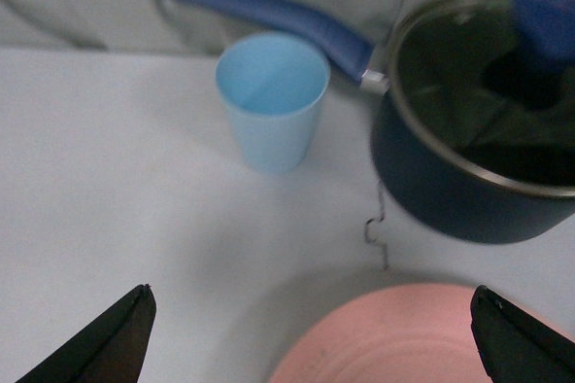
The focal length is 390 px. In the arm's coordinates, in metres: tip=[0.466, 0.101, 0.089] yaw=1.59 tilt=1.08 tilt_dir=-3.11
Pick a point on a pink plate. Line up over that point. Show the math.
Pink plate: pixel (395, 366)
Spot straight below the gripper: (286, 374)
Gap right in the picture: about 0.069 m
Gap up in the picture: about 0.009 m
Picture right, in the arm's axes = (cos(yaw), sin(yaw)) = (cos(1.59), sin(1.59)) = (-0.019, 1.000)
Picture up, in the arm's axes = (-sin(yaw), cos(yaw)) = (-1.000, -0.019)
Move = gap right * picture right + gap up * picture up = 0.069 * (-0.019, 1.000) + 0.009 * (-1.000, -0.019) = (-0.010, 0.069) m
Goal = tip + move = (0.466, 0.101) + (-0.010, 0.069) = (0.456, 0.170) m
Distance to move = sqrt((-0.010)^2 + 0.069^2) = 0.070 m
Already lined up (within 0.02 m)? 0.070 >= 0.02, so no
